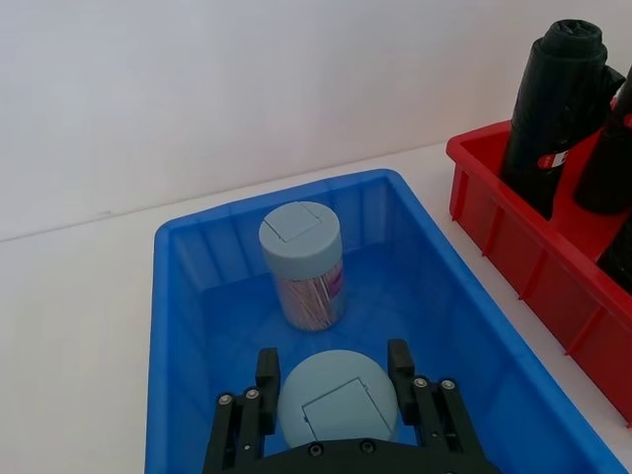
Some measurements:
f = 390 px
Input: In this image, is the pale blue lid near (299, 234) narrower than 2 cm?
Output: No.
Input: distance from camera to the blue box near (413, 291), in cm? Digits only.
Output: 28.4
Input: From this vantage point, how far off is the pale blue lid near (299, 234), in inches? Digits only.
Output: 8.8
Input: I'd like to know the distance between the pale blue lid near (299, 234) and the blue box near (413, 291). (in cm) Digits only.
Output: 10.8
